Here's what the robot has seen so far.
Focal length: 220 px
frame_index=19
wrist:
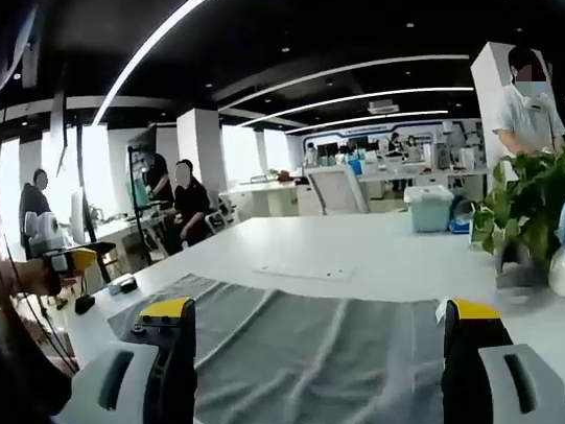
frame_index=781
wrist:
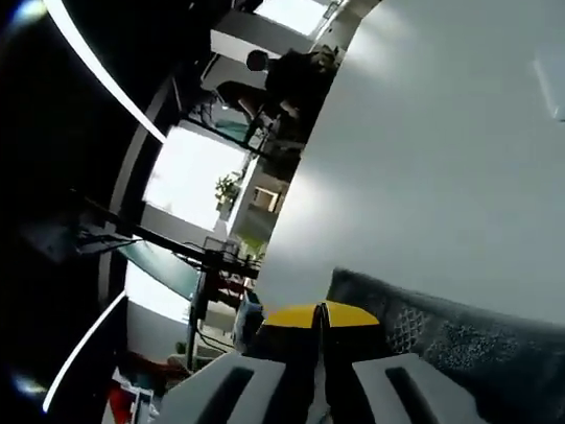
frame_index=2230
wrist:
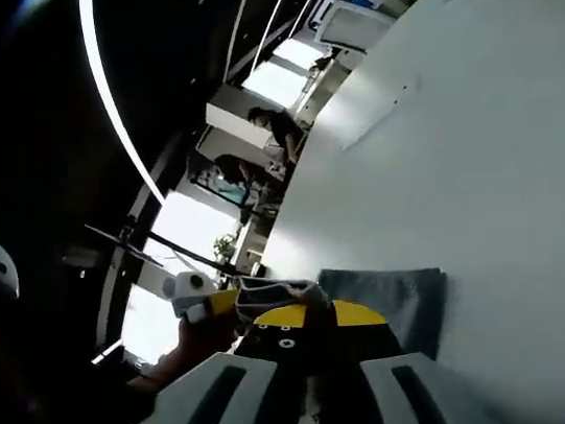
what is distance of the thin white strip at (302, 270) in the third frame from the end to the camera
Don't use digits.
Five hundred eighty-seven millimetres
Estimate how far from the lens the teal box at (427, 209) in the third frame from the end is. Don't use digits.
Six hundred twenty-five millimetres
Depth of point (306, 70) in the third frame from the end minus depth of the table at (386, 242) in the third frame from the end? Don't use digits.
Two thousand five hundred ninety-seven millimetres
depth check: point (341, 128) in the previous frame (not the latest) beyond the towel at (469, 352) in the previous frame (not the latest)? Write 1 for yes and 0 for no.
1
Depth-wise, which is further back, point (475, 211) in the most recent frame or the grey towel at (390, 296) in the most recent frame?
The grey towel at (390, 296) in the most recent frame
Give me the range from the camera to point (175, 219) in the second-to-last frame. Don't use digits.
Three thousand nine hundred seventy millimetres
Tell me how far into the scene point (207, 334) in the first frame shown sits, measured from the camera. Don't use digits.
Three hundred sixty-three millimetres
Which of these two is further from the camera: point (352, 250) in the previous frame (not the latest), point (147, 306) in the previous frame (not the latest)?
Point (147, 306) in the previous frame (not the latest)
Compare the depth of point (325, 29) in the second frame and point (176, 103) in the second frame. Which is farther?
Point (176, 103) in the second frame
